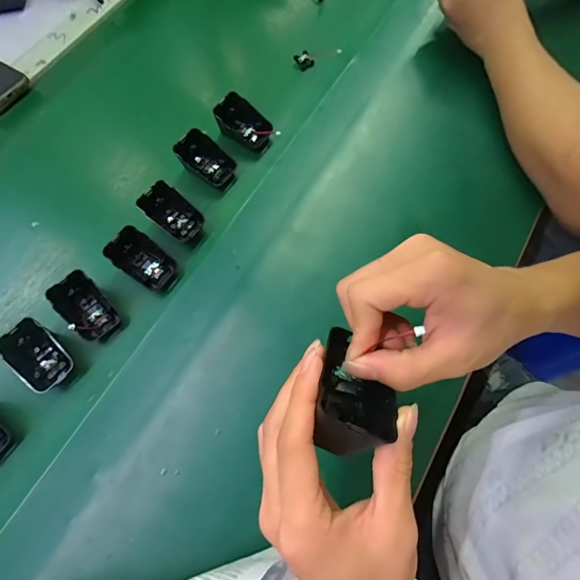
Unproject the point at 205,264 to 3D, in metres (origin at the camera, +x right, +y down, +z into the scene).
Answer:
(-0.095, -0.028, 0.404)

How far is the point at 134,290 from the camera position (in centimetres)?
41.1

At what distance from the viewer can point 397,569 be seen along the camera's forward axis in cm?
17.1

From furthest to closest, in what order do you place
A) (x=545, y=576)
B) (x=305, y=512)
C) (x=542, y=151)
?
(x=542, y=151), (x=545, y=576), (x=305, y=512)

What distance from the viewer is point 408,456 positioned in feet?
0.60

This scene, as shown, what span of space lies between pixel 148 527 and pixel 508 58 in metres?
0.61

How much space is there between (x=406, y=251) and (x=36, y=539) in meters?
0.39

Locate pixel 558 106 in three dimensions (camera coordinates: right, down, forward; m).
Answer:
(0.277, -0.189, 0.374)

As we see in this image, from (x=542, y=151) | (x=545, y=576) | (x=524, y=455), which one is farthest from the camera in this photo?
(x=542, y=151)

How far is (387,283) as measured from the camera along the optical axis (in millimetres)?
189

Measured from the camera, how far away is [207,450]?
1.101 feet

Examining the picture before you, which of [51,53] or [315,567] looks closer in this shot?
[315,567]

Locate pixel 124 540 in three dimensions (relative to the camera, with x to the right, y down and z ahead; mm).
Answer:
(-143, 216, 313)

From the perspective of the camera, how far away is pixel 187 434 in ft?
1.12

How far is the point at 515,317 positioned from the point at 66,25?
741 millimetres

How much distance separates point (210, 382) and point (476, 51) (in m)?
0.52

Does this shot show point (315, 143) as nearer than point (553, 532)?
No

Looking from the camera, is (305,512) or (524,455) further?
(524,455)

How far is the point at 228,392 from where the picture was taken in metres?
0.35

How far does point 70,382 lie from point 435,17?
0.65 metres

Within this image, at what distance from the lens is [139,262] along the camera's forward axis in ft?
1.32

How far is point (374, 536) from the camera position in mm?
173

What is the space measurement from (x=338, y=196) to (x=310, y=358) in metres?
0.28
